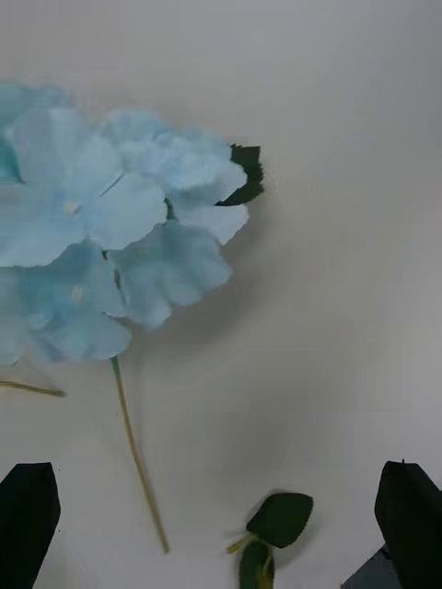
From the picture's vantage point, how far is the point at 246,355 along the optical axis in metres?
0.260

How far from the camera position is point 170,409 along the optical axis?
24.8 cm

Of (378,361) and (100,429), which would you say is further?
(378,361)

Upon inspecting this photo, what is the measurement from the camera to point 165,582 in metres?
0.253

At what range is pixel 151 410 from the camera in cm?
24.5

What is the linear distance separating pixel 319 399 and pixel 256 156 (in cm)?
18.4

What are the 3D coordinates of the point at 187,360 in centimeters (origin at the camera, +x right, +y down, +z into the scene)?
(-2.2, 4.5, 25.0)

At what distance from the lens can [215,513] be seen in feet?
0.851

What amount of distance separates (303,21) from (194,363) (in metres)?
0.261

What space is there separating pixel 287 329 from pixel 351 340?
55 mm

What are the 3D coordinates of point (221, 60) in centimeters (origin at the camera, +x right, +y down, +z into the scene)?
(0.2, -16.2, 24.7)

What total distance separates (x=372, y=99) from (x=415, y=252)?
12.5 centimetres

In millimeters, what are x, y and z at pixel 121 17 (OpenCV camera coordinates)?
(-63, -179, 231)

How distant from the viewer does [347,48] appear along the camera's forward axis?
270 millimetres

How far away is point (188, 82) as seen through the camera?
243mm

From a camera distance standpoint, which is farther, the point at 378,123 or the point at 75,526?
the point at 378,123

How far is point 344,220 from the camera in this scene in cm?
27.5

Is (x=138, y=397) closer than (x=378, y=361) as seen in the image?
Yes

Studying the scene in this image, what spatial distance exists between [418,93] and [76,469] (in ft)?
1.245

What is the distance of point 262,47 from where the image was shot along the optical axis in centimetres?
25.4
